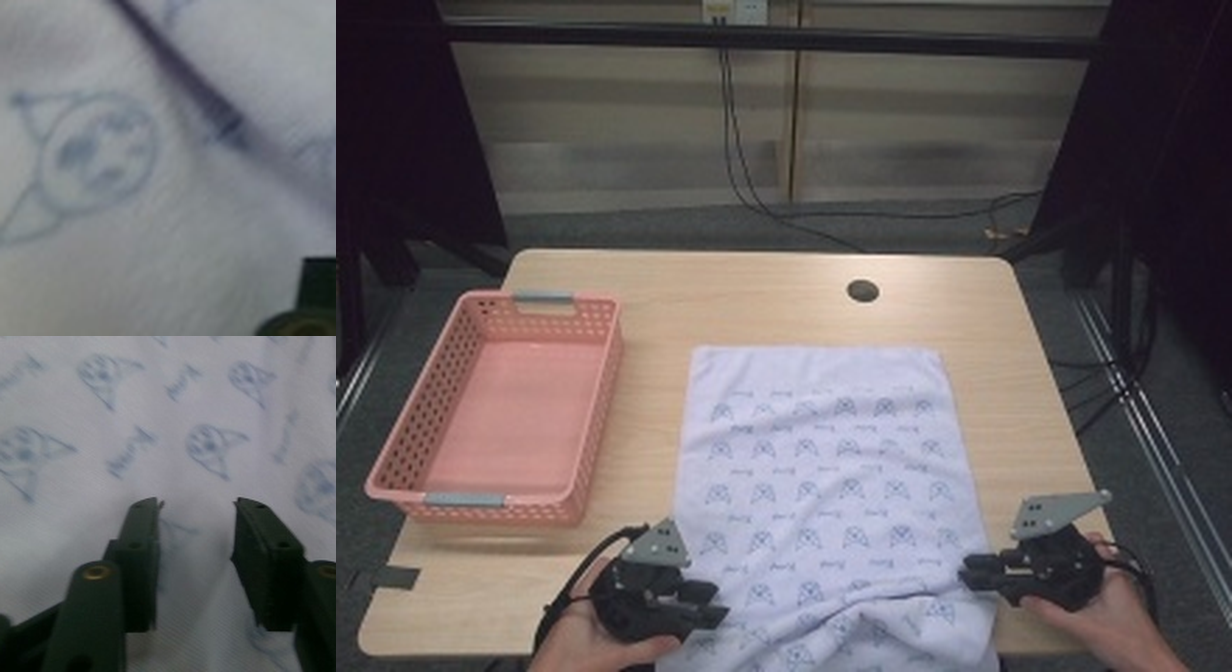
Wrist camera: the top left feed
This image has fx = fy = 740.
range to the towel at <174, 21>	5.4 inches
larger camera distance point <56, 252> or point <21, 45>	point <21, 45>
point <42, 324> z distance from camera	4.4 inches
